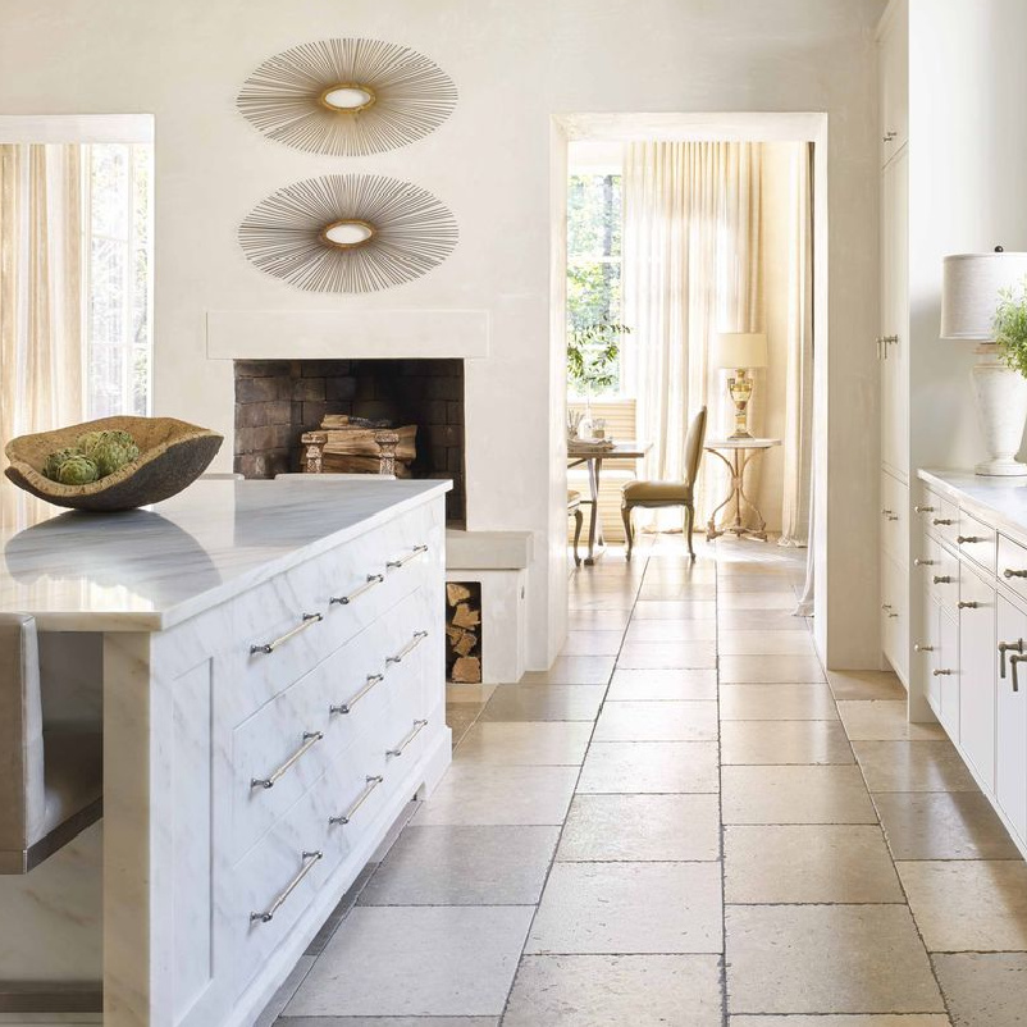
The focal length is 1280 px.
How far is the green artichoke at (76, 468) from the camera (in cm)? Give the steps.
Edge pixels: (48, 470), (98, 470)
True size ≈ 10.6 cm
Apparent size = 98 - 48 = 50 px
Depth = focal length · true size / apparent size = 1280 · 10.6 / 50 = 271.4 cm
